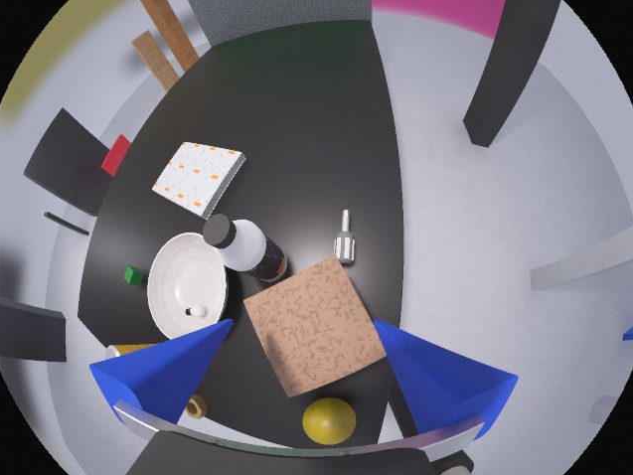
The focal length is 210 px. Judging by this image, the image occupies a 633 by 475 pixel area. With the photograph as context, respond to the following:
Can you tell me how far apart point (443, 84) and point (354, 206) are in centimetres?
181.6

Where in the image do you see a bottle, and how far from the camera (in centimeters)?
(244, 247), 19.8 centimeters

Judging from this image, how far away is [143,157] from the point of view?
0.482m

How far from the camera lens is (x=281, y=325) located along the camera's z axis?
190 mm

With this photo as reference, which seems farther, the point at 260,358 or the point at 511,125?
the point at 511,125

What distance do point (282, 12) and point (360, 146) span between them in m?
1.034

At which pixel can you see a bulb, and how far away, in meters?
(196, 311), 0.274 meters

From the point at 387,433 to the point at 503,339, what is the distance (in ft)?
2.274

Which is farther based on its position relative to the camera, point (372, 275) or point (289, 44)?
point (289, 44)

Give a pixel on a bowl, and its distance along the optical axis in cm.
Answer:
[187,285], 31.5 cm

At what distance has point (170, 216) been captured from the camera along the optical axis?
0.376m

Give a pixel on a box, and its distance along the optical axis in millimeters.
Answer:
[314,328], 185 millimeters

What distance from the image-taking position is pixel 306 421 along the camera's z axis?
0.184m

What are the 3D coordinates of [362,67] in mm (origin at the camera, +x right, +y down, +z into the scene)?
(128, -478, 456)

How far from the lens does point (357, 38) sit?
1.787 feet

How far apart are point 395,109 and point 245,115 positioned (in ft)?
3.738

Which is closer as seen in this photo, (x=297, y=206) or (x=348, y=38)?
(x=297, y=206)

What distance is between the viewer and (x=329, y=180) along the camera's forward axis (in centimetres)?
34.2

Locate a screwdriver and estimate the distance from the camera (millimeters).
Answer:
(345, 241), 278 millimeters

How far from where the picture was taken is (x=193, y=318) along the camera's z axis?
0.291 m

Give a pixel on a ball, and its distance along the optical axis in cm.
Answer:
(329, 420), 17.5 cm

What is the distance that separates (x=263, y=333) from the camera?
18.9 centimetres

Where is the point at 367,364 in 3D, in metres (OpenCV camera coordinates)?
(0.046, 0.115, 0.167)
